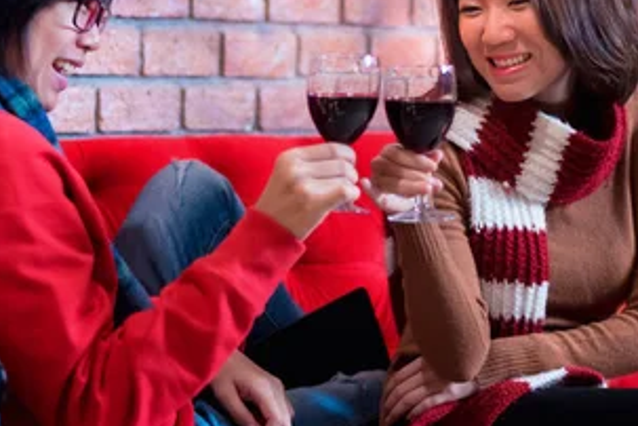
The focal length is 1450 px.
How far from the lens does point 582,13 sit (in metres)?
2.03

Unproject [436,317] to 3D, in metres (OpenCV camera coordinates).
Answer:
(0.15, 0.13, 1.84)

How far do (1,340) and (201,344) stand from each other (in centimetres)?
20

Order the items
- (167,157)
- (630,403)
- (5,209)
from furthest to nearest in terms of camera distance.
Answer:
(167,157)
(630,403)
(5,209)

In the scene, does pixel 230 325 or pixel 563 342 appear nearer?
pixel 230 325

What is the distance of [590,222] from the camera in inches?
82.8

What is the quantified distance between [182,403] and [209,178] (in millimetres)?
671

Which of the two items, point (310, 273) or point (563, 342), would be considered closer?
point (563, 342)

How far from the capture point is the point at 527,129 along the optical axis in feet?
6.80

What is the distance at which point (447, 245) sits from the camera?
190cm

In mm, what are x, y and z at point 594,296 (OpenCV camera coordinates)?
(398, 120, 2092)

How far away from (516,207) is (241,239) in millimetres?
671

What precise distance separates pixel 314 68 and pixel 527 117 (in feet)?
1.80

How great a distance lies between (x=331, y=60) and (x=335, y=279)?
2.86ft

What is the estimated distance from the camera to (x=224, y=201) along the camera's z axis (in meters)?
2.12

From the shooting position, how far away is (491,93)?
84.5 inches

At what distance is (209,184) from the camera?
6.91ft

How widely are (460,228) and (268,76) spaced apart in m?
0.81

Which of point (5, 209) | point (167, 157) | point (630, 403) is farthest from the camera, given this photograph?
point (167, 157)

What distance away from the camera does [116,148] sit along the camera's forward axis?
7.51 ft

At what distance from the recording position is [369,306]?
2161mm

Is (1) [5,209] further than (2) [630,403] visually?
No

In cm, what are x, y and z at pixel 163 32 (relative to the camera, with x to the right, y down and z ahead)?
(-27, -32, 253)
